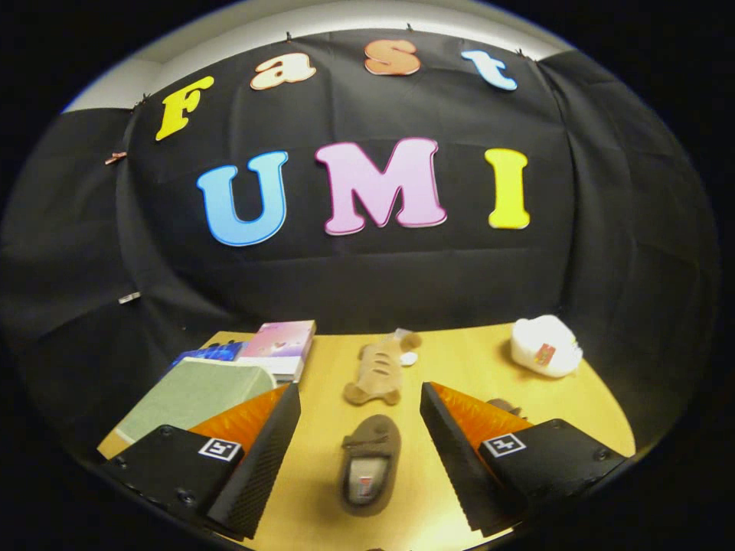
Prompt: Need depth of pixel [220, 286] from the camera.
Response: Roughly 81.2 cm.

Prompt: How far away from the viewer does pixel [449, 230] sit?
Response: 73.6 cm, roughly.

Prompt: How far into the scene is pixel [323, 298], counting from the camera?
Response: Roughly 80.3 cm.

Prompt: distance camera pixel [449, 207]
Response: Maybe 71.4 cm.

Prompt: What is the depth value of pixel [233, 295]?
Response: Somewhere near 82.1 cm.

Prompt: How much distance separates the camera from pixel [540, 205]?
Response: Roughly 70.4 cm.

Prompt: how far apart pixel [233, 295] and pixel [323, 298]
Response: It comes to 34.6 cm.

